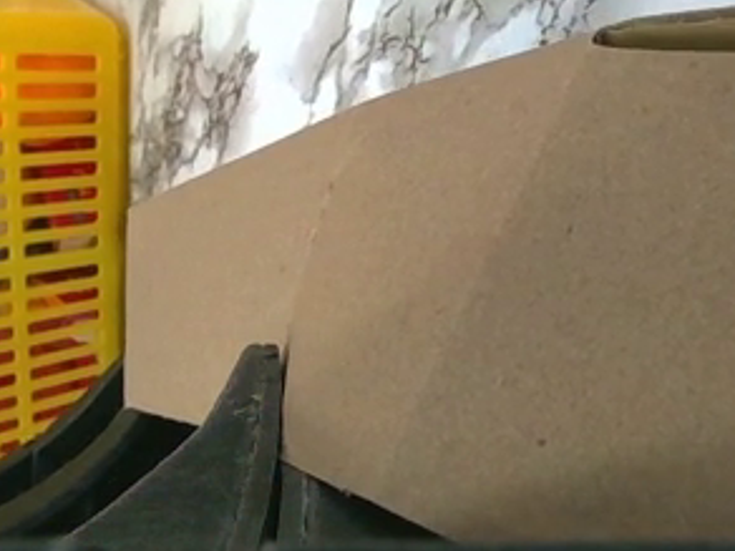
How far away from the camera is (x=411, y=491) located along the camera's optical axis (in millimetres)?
107

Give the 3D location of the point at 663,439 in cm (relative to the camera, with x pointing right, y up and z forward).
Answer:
(2.8, -1.5, 9.5)

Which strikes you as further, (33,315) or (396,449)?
(33,315)

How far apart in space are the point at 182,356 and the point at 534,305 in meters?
0.123

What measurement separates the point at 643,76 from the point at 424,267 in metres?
0.033

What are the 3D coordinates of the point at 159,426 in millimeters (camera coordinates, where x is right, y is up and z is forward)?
(-49, -36, 234)

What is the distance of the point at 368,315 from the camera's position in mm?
126

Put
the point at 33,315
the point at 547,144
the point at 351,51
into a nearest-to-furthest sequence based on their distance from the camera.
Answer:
the point at 547,144, the point at 351,51, the point at 33,315

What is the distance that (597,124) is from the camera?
0.106 m

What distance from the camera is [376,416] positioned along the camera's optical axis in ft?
0.384

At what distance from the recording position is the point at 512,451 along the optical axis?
0.336 ft

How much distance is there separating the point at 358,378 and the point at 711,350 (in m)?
0.044

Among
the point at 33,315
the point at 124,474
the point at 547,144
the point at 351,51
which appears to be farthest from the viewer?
the point at 33,315

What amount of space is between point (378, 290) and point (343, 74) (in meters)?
0.217

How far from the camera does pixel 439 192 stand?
121mm

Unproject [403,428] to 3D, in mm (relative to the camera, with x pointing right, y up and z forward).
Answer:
(4, -17, 113)

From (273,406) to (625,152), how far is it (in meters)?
0.050

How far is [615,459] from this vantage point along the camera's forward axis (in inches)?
3.80

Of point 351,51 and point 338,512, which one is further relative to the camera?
point 351,51

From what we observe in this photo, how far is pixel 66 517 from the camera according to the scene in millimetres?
217

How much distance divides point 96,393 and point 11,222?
26.6 centimetres

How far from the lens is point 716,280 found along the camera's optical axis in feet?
0.313
